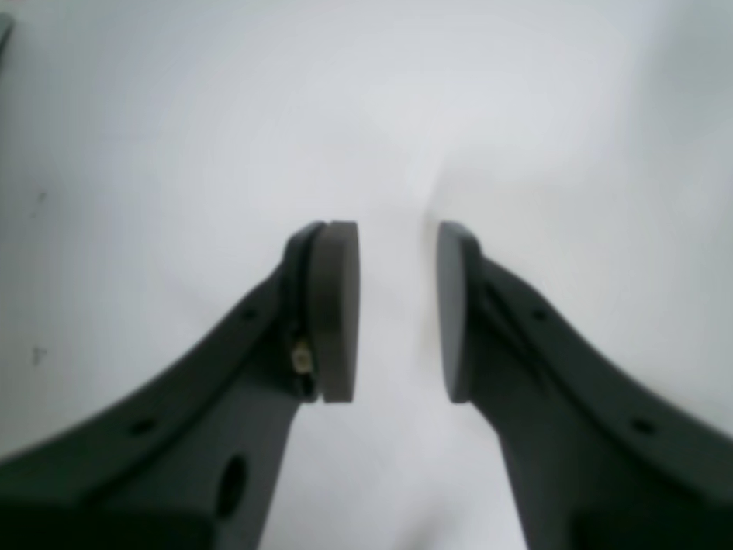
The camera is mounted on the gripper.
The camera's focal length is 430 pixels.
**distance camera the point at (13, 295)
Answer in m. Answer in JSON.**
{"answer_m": 0.348}

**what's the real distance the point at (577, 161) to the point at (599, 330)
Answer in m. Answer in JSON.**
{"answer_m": 0.062}

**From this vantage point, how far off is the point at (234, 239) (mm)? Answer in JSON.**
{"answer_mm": 236}

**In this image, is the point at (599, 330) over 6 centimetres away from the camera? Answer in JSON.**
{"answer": true}

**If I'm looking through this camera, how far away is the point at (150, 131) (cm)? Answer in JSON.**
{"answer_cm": 29.1}

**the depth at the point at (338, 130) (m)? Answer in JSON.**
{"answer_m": 0.210}

